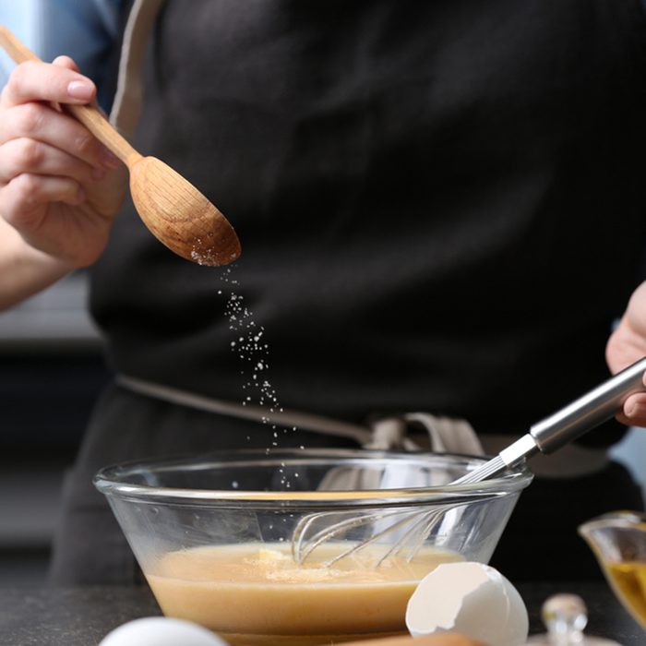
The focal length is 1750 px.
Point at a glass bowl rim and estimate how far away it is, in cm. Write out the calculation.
Pixel: (306, 500)
Endpoints: (96, 478), (532, 478)
Apparent size = 532 - 96 = 436 px
True size ≈ 21.0 cm
Distance = focal length × true size / apparent size = 1750 × 21.0 / 436 = 84.3 cm
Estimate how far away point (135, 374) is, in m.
1.180
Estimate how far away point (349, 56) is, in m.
1.146
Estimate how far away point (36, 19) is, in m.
1.171
